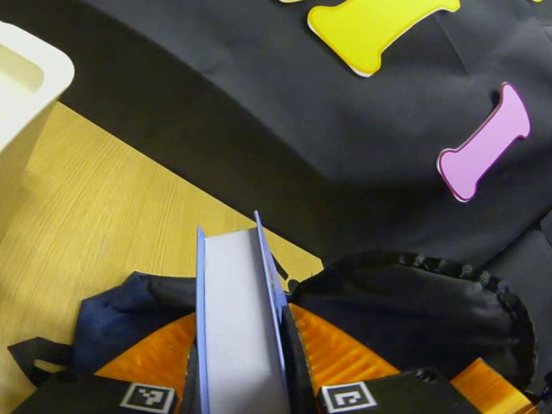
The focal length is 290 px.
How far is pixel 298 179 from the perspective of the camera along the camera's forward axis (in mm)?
497

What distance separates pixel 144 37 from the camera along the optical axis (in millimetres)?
292

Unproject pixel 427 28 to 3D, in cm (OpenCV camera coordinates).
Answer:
(25.6, -32.2, 33.1)

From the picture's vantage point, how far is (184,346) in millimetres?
109

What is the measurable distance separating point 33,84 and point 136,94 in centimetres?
27.1

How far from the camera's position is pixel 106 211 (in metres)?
0.316

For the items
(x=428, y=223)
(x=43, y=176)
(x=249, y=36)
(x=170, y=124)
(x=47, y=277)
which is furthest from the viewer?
(x=428, y=223)

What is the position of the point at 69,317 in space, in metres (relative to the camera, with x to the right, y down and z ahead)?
(-0.186, 0.119, 0.196)

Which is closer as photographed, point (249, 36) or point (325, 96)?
point (249, 36)

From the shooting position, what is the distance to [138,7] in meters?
0.261

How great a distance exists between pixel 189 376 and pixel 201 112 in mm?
388

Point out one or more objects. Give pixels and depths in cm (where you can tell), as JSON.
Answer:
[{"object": "book", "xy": [243, 355], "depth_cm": 11.0}, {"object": "bag", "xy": [416, 310]}, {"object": "wooden table", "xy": [92, 220], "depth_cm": 29.1}]

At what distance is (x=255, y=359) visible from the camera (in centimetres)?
10.8

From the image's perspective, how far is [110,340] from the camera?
0.605 feet

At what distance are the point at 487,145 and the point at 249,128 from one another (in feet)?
1.584

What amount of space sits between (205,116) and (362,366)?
0.401m

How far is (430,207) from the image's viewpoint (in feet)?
1.808
